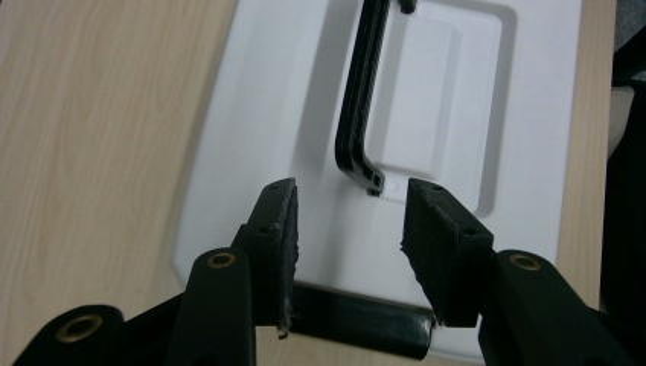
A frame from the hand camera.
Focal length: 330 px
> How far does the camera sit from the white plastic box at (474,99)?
0.165 m
